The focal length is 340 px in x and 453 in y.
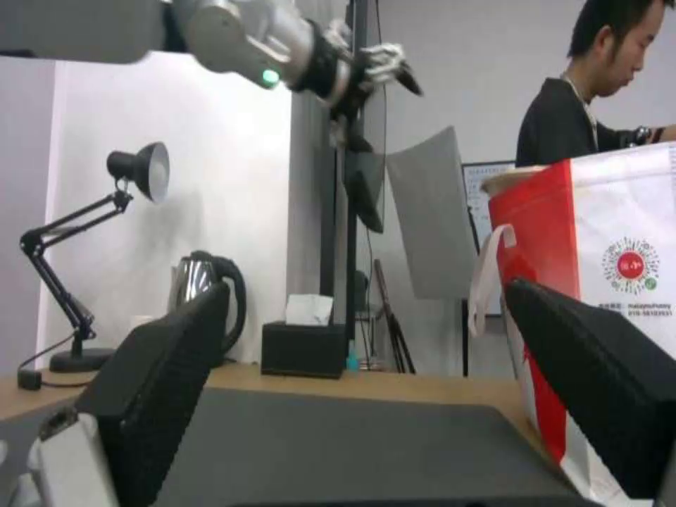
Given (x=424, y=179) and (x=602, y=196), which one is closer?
(x=602, y=196)

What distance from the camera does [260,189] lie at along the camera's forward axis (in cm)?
100.1

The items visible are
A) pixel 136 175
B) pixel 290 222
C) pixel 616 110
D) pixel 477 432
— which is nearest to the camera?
pixel 477 432

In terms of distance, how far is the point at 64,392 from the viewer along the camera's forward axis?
0.652m

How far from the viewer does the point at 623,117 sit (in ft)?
8.769

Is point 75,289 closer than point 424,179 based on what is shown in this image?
Yes

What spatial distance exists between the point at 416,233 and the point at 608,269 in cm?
156.9

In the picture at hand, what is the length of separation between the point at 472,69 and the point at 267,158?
2541 millimetres

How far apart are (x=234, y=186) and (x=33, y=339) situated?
2.479 ft

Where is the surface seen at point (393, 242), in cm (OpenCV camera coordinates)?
(48.7, -8.2, 325.6)

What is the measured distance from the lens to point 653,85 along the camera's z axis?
2.658 meters

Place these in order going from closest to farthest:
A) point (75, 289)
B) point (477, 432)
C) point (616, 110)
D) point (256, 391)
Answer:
point (477, 432)
point (256, 391)
point (75, 289)
point (616, 110)

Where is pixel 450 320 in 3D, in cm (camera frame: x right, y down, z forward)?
(99.8, 46.0, 320.0)

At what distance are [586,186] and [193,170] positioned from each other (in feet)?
3.232

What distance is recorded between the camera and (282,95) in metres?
1.005

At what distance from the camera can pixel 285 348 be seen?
0.850 meters

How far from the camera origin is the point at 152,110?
1079 millimetres

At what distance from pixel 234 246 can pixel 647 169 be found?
2.967 feet

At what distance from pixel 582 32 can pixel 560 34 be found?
2.095 meters

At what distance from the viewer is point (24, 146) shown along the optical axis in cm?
106.0

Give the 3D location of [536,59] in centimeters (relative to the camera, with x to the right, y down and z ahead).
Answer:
(159.8, -120.1, 283.8)

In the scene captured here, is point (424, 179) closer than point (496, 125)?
Yes

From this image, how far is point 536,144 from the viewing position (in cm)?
108.1
